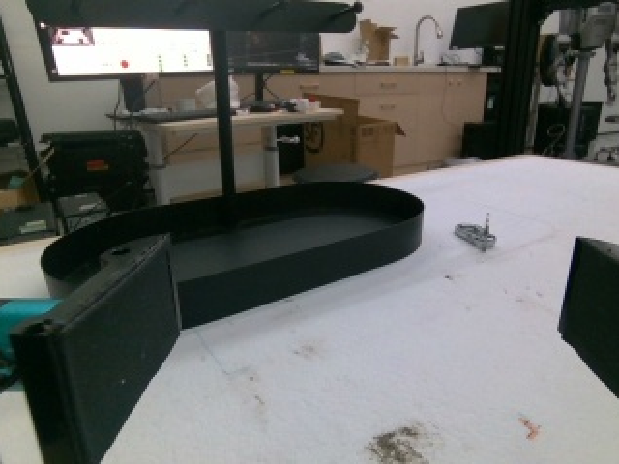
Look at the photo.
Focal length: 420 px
I'm checking: the spot at pixel (298, 205) further than 800mm from the camera? Write 1 for yes and 0 for no. Answer: 0
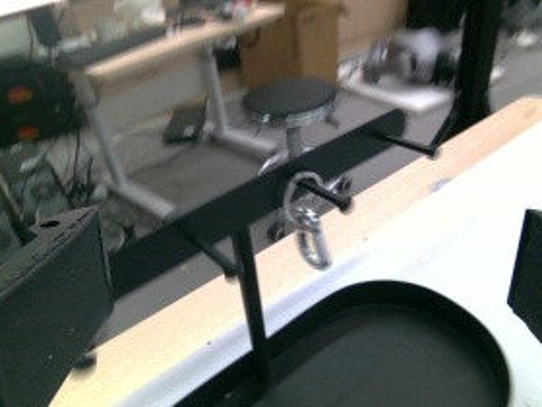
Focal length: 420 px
I'm checking: the thin black stand at (248, 297) further than 490mm from the camera? Write 1 for yes and 0 for no. Answer: 0
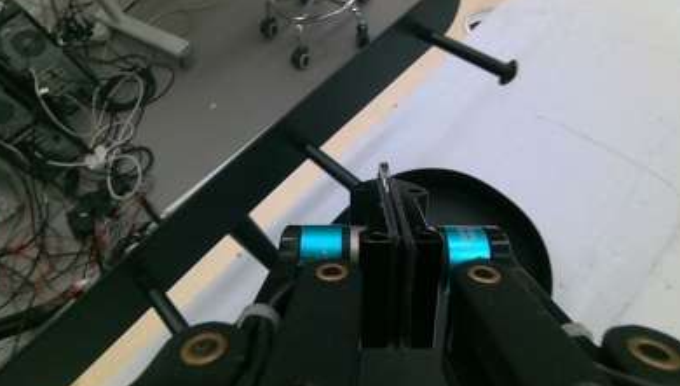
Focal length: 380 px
I'm checking: the peg bar at (267, 186) further than 60mm from the camera? Write 1 for yes and 0 for no. Answer: 1
